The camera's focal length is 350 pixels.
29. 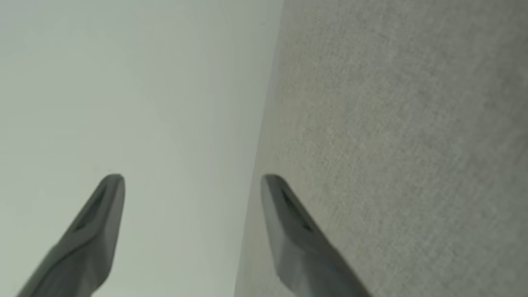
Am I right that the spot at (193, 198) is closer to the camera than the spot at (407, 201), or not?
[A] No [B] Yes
[A]
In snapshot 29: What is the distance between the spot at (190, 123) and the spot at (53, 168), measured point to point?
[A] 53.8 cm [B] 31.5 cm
[B]
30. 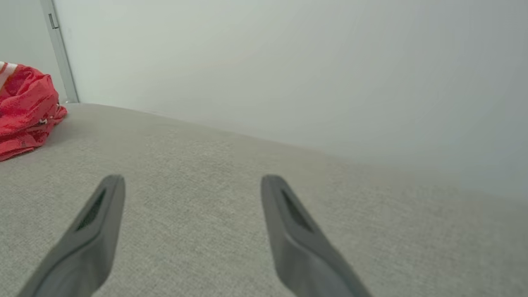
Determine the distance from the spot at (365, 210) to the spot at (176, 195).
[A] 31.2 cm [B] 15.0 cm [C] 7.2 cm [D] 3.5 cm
[B]
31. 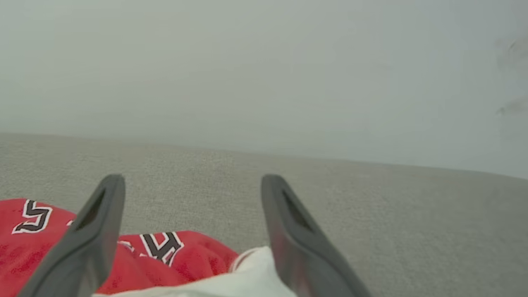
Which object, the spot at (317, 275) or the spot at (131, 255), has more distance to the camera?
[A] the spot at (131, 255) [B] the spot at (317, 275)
[A]
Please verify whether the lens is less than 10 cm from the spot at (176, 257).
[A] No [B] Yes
[A]
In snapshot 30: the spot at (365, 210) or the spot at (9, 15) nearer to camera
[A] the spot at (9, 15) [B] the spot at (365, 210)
[B]
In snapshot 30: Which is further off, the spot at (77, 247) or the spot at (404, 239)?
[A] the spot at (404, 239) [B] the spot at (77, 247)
[A]
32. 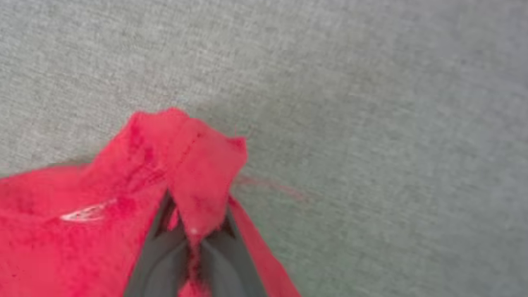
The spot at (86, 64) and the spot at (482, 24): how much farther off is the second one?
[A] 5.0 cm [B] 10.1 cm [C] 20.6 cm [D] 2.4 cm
[D]
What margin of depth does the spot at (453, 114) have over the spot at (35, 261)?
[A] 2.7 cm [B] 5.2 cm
[A]
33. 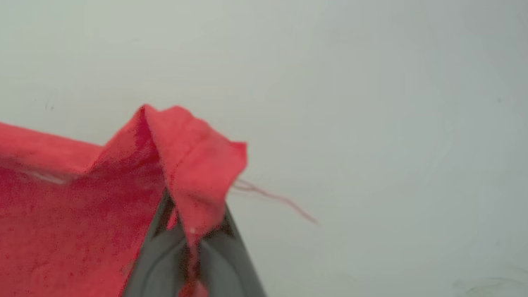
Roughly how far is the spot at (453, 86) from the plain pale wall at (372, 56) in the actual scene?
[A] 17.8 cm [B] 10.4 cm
[B]
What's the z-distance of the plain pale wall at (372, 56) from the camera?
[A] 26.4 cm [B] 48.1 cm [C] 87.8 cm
[B]
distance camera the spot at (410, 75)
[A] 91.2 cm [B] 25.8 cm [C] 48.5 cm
[C]
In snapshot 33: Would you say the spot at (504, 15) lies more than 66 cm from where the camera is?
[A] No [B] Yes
[A]
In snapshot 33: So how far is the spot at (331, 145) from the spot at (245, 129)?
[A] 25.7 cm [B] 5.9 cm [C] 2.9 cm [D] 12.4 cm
[D]
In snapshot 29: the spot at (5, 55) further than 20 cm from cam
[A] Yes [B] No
[A]
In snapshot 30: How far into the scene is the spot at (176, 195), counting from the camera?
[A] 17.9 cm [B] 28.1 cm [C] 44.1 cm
[B]
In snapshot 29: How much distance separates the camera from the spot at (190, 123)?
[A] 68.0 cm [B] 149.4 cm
[A]
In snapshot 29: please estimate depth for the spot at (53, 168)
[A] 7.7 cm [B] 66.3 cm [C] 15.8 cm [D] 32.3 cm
[B]
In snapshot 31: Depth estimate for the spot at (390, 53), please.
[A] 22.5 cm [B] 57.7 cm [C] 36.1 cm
[B]
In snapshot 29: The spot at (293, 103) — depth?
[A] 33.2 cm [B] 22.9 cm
[A]
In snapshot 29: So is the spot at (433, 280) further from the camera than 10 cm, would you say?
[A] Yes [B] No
[A]
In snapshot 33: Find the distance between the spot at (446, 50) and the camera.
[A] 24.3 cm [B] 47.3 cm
[B]
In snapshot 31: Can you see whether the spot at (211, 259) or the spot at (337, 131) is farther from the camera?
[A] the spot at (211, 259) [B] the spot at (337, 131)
[B]
